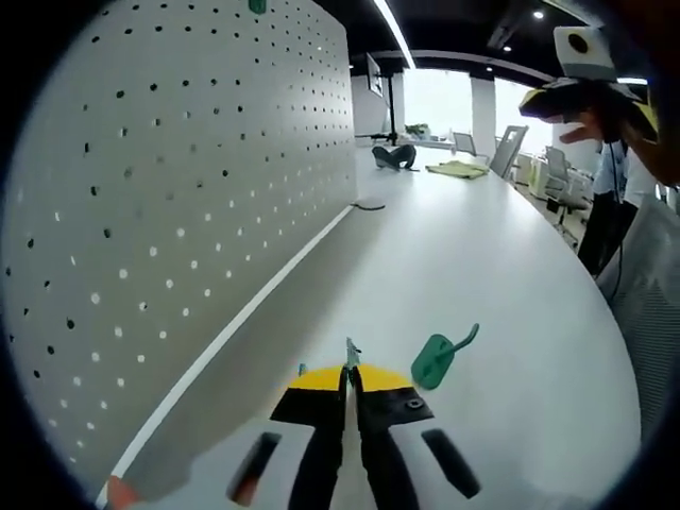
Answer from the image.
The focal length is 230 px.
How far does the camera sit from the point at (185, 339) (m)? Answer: Roughly 0.129 m.
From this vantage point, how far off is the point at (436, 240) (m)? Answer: Roughly 0.289 m.
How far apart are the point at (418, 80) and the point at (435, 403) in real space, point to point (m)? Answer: Roughly 5.964 m.
